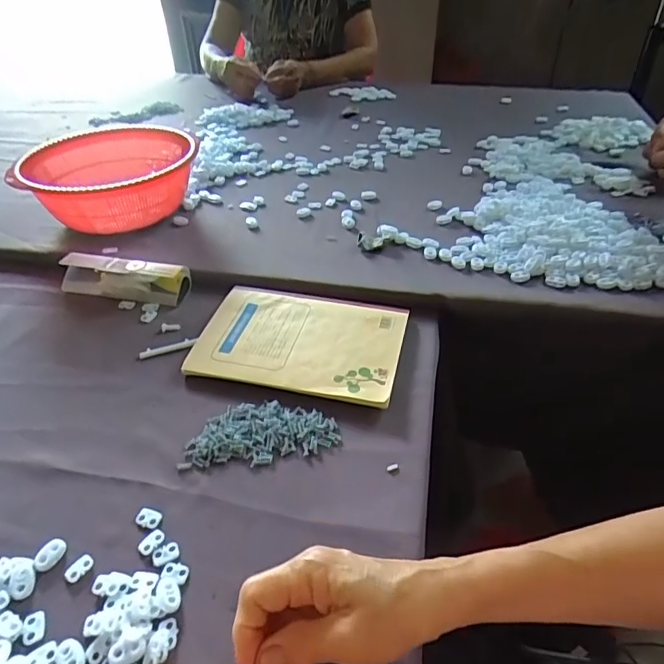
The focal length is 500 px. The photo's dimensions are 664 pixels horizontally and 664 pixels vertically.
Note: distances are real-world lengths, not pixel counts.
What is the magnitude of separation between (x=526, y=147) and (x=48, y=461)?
35.43 inches

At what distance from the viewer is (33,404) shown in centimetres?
48.1

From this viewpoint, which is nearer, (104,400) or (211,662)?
(211,662)

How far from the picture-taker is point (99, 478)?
0.419 metres

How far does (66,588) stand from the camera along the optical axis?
0.352 m

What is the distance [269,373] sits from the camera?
493 mm

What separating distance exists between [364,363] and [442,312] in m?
0.142

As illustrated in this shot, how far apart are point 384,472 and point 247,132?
834 millimetres

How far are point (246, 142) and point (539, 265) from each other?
2.041 ft

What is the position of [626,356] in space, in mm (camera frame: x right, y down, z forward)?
(350, 29, 599)

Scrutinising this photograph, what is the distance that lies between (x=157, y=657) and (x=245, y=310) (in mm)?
342

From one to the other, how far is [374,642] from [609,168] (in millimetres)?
849

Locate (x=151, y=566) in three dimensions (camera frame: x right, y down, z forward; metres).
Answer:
(-0.130, 0.168, 0.361)

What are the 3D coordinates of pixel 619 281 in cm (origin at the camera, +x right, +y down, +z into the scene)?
(33.4, -5.9, 58.4)

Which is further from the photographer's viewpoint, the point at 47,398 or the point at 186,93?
the point at 186,93

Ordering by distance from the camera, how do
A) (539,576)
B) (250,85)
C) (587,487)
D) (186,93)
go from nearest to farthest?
(539,576)
(587,487)
(250,85)
(186,93)

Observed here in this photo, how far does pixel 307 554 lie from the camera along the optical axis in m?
0.284

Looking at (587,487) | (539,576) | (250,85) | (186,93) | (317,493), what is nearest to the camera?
(539,576)

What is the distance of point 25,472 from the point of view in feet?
1.395

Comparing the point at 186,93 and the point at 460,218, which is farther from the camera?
the point at 186,93

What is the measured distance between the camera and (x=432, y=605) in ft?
0.903

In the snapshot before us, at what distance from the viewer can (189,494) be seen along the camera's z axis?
1.327ft

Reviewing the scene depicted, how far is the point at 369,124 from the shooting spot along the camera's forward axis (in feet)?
3.517
